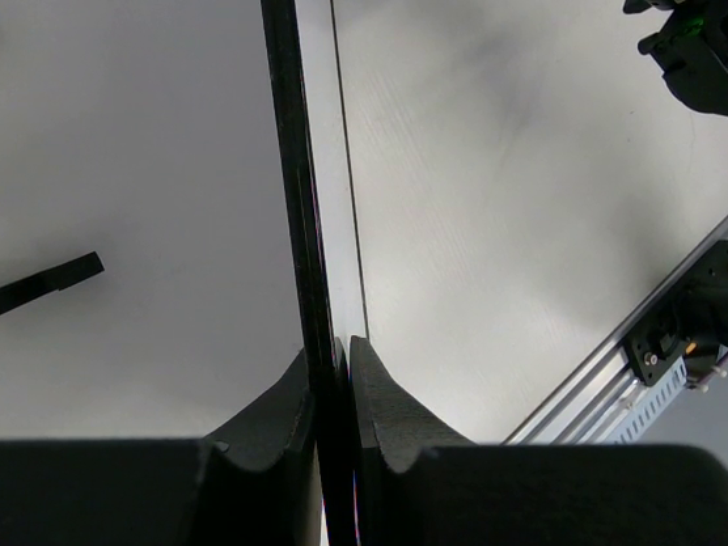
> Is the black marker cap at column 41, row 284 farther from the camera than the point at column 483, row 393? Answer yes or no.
no
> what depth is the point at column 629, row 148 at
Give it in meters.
Maybe 0.523 m.
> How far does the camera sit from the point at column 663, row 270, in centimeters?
The depth is 57.2 cm.
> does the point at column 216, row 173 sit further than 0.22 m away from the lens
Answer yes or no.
yes
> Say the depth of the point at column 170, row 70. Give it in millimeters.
Maybe 321 mm.
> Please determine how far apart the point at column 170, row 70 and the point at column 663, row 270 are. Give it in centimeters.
About 53.0 cm, straight-line.
